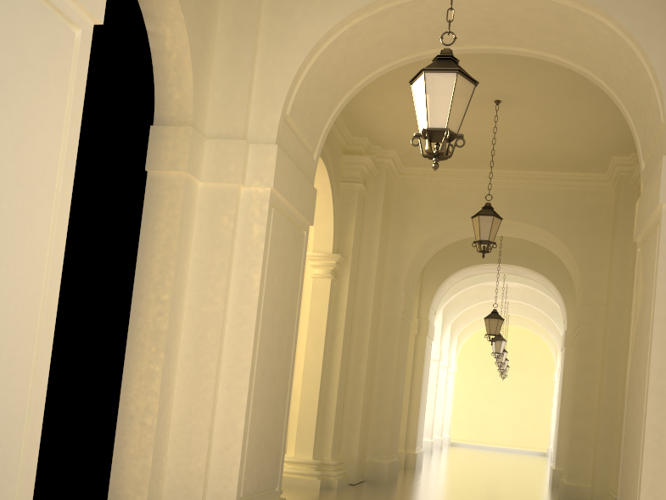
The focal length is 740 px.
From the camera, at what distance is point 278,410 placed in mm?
7924

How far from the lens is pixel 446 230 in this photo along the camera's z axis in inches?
624

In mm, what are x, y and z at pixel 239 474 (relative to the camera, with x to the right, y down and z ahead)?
(-892, 2118, 6876)

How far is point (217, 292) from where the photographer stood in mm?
7201

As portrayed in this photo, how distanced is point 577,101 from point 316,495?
7535 mm

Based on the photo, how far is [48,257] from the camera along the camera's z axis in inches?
162

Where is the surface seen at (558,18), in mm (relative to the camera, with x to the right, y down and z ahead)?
(2211, -2239, 7575)

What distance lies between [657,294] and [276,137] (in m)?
3.85

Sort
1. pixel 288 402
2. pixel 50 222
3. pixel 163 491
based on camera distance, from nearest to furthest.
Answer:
pixel 50 222 → pixel 163 491 → pixel 288 402

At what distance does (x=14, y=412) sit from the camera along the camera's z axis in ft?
12.5

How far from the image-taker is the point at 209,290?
23.7ft

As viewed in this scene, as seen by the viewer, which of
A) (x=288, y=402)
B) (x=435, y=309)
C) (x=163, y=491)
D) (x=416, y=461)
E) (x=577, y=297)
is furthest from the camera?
(x=435, y=309)

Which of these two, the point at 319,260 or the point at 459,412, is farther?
the point at 459,412

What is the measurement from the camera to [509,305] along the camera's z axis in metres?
32.0

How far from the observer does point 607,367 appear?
1328cm

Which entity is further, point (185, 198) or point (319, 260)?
point (319, 260)

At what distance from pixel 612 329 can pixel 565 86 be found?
4.65 meters

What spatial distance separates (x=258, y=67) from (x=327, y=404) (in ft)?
24.7

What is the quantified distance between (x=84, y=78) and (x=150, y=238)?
9.54ft

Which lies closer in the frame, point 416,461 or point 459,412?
point 416,461

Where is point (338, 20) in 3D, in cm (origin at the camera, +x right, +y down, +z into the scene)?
(7, -220, 762)

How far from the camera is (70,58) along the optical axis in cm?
427

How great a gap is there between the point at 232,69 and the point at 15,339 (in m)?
4.48
